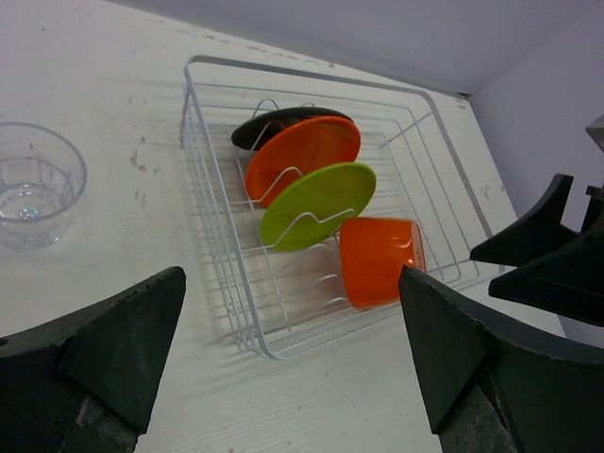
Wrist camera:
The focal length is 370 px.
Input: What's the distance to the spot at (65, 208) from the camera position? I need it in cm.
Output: 35.1
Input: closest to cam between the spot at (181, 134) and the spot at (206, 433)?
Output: spot at (206, 433)
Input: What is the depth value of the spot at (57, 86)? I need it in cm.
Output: 39.2
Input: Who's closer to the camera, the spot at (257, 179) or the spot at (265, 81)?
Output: spot at (257, 179)
